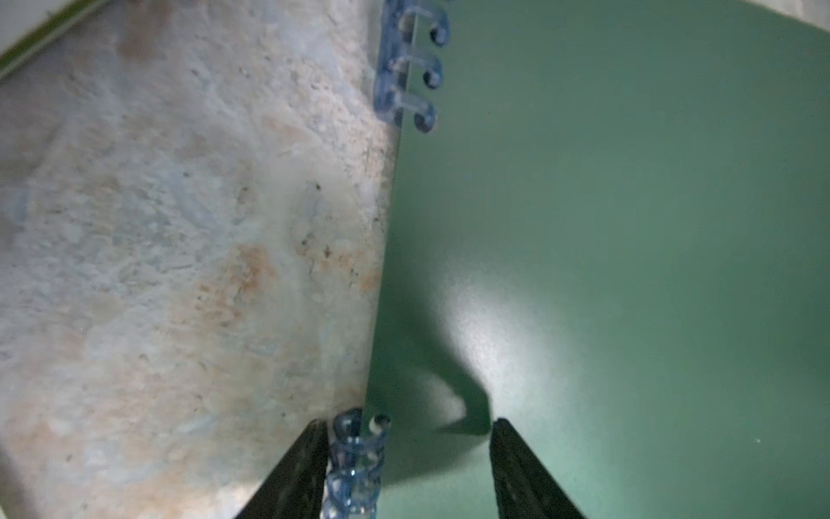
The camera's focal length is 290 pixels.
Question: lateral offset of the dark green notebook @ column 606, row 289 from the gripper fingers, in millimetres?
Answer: right 67mm

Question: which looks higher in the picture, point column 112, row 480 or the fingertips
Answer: the fingertips

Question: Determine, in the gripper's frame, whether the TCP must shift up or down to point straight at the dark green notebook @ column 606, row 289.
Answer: up

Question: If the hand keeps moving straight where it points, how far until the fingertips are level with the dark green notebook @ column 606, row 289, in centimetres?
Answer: 2cm

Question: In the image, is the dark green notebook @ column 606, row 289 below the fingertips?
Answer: no

